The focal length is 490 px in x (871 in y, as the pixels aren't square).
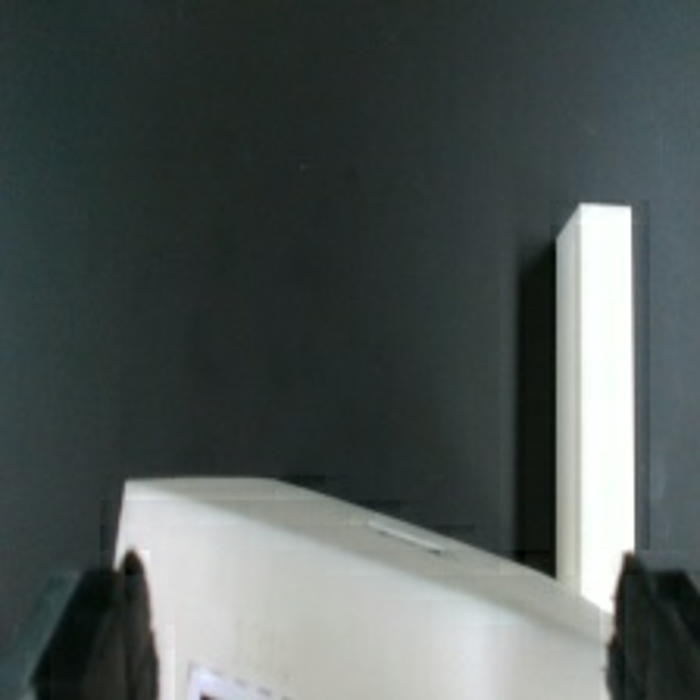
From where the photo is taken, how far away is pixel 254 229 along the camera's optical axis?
0.801ft

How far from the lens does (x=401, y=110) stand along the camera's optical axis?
0.245 meters

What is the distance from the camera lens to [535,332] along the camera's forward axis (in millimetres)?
230

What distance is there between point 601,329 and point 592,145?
0.210 ft

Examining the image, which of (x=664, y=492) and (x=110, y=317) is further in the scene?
(x=110, y=317)

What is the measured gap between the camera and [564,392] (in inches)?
8.53

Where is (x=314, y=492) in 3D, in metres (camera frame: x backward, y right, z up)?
(-0.225, -0.019, -0.038)

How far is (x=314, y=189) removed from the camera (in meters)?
0.244

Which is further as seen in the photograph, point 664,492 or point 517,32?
point 517,32

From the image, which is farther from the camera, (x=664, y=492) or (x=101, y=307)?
(x=101, y=307)

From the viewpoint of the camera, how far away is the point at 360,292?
238 millimetres

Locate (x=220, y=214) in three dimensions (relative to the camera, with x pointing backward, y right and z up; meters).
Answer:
(-0.246, -0.067, 0.037)

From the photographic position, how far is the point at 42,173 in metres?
0.255

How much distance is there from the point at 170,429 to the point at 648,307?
226 mm

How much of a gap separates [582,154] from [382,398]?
4.57 inches

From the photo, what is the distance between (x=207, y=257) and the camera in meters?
0.244

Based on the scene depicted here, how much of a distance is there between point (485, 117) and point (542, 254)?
4.7 cm

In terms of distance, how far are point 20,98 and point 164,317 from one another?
4.18 inches

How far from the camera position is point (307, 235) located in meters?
0.242

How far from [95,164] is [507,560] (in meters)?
0.228

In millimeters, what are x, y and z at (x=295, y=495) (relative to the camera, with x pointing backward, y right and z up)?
(-211, -26, -36)
